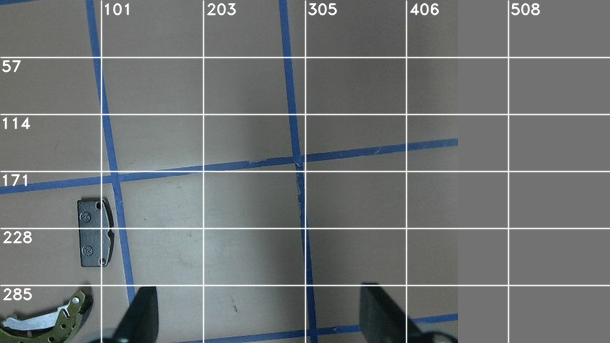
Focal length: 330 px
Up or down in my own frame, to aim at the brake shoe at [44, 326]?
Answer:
down
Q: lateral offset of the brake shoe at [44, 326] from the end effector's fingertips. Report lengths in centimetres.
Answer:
left: 26.4
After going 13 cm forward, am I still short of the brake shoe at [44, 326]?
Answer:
Yes.
